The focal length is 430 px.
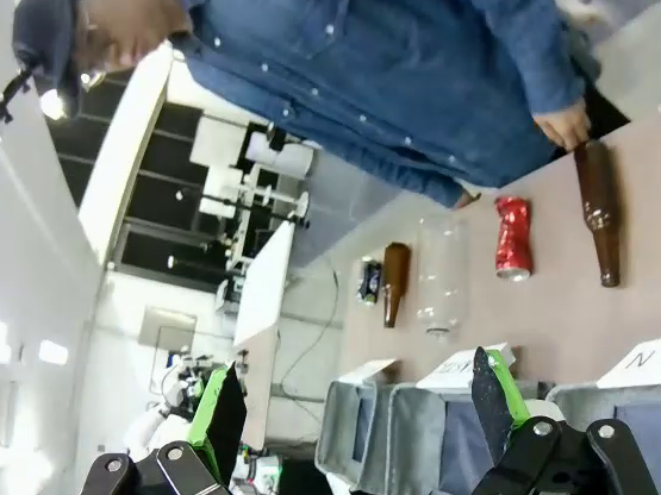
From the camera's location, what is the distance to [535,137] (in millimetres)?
631

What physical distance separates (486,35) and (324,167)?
4449 mm

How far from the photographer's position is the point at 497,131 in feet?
2.053

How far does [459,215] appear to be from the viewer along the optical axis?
827 mm

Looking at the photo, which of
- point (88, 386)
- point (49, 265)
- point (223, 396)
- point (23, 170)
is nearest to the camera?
point (223, 396)

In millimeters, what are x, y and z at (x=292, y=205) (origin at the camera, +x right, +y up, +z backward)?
(-457, 508, -5199)

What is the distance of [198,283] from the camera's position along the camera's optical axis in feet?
19.946

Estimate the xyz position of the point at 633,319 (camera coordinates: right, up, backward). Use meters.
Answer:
(0.357, -0.081, -0.423)

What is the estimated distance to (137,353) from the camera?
5473 mm

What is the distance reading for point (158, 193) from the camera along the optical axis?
20.224 feet

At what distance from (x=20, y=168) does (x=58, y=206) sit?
104.8cm

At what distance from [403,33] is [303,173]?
15.827 ft

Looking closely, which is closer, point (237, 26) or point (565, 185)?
point (237, 26)

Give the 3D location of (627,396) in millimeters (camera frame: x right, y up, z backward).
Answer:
(330, -163, -385)

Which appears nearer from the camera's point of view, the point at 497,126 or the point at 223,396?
the point at 223,396

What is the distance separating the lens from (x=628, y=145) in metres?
0.474

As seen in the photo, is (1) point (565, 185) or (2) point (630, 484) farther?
(1) point (565, 185)

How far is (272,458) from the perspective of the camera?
1.857 metres

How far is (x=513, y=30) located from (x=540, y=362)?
0.444 metres

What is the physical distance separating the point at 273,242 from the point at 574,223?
2.005 meters

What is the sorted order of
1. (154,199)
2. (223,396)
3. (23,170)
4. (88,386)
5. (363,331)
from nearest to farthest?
(223,396), (363,331), (23,170), (88,386), (154,199)

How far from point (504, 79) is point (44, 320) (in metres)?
4.226

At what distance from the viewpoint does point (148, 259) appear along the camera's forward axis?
5897 millimetres
